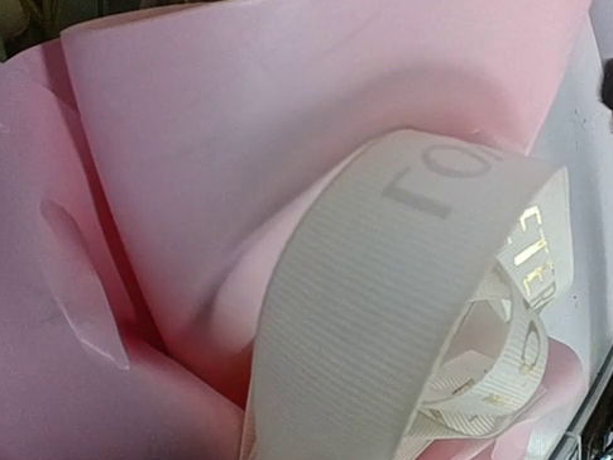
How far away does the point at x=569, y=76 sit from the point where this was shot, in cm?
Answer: Looks like 33.5 cm.
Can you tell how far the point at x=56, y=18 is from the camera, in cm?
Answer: Close to 8.0 cm.
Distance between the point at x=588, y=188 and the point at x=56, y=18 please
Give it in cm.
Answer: About 43.3 cm, straight-line.
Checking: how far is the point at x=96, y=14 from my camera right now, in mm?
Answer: Somewhere near 82 mm.
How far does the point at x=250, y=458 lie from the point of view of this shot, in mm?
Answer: The point at x=250, y=458 sits about 65 mm away.
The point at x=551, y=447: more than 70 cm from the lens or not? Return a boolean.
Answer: false
